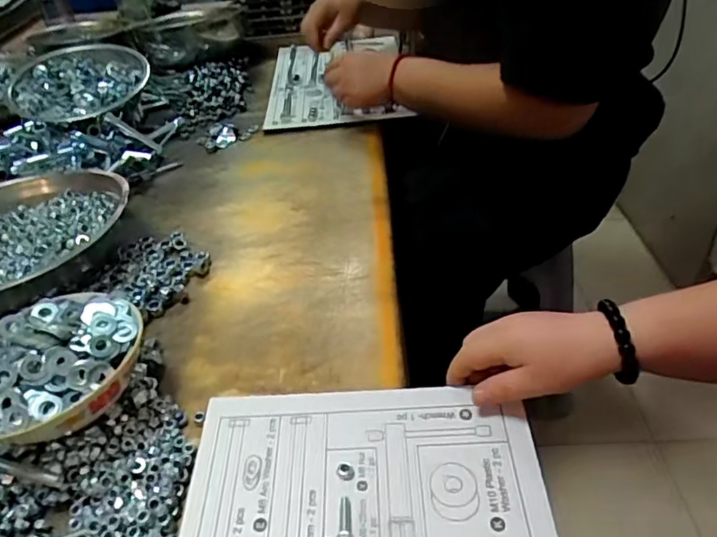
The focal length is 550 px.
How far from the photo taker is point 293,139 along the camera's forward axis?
2.699 feet

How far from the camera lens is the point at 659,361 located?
365mm

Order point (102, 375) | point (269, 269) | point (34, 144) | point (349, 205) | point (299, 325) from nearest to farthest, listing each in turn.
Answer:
point (102, 375), point (299, 325), point (269, 269), point (349, 205), point (34, 144)

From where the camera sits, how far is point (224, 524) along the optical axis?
0.36m

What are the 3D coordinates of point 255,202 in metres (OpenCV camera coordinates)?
(-0.131, -0.084, 0.693)

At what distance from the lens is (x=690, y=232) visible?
163.2 cm

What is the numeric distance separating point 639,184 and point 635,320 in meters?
1.27

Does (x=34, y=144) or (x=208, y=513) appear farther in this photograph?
(x=34, y=144)

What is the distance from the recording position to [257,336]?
0.51 m

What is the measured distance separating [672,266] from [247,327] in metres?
1.61

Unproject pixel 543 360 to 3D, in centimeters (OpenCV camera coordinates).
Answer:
(12.4, 6.2, 37.5)

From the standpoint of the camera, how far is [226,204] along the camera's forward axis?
697mm

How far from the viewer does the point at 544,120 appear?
72.0cm

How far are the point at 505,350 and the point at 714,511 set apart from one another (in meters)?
1.09

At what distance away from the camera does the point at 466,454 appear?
0.39 meters

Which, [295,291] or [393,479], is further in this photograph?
[295,291]

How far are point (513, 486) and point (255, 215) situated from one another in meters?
0.43

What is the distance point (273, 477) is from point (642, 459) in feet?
3.52

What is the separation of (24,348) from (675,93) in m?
1.35

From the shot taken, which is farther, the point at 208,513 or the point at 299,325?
the point at 299,325

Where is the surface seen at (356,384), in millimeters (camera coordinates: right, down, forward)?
(-2, 96, 455)

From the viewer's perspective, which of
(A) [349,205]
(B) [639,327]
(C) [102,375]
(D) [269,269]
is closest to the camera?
(B) [639,327]

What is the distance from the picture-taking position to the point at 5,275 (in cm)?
55.5
